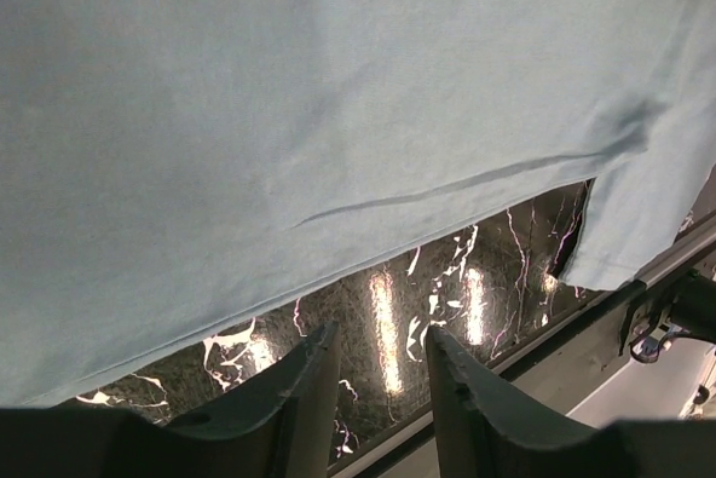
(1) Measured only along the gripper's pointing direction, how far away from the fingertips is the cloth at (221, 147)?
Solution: Only counting the approach direction, the cloth at (221, 147) is forward of the fingertip plane by 0.064 m.
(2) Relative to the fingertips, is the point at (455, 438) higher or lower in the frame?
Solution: In the frame, the point at (455, 438) appears lower than the fingertips.
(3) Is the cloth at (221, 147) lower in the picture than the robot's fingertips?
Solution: No.
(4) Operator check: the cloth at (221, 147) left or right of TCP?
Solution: Relative to the end effector, the cloth at (221, 147) falls on the left.
